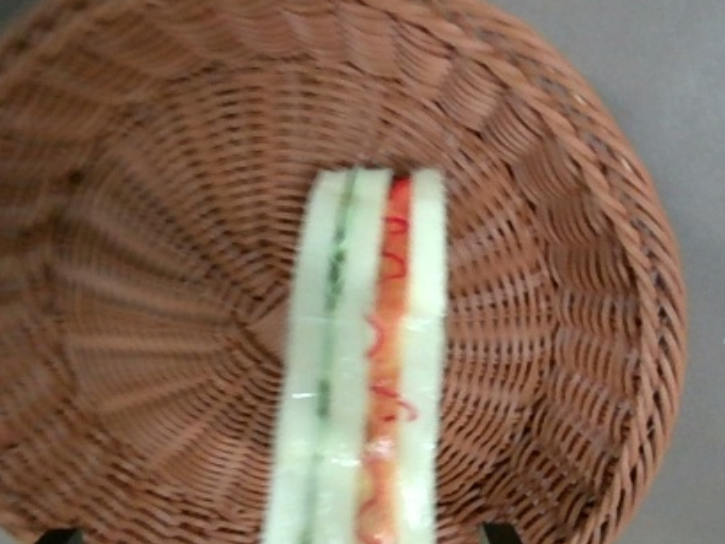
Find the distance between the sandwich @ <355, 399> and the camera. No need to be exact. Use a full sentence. Looking through the camera, the sandwich @ <355, 399> is about 21 cm away.
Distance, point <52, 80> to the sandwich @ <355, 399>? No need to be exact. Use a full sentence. The actual distance between point <52, 80> and the sandwich @ <355, 399> is close to 15 cm.
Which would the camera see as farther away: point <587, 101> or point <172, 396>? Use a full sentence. Depth comparison of point <587, 101> and point <172, 396>: the farther is point <172, 396>.
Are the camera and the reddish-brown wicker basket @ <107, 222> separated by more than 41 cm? No.
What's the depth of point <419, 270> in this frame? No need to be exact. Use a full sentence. From the viewpoint of this photo, point <419, 270> is 23 cm away.
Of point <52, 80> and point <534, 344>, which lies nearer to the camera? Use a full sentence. Point <52, 80> and point <534, 344> differ in depth, and the closer of them is point <52, 80>.
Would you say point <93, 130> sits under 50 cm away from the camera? Yes.
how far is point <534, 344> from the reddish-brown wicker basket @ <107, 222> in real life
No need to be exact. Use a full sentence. Measured in 3D, the distance from the reddish-brown wicker basket @ <107, 222> to point <534, 344> is 18 cm.
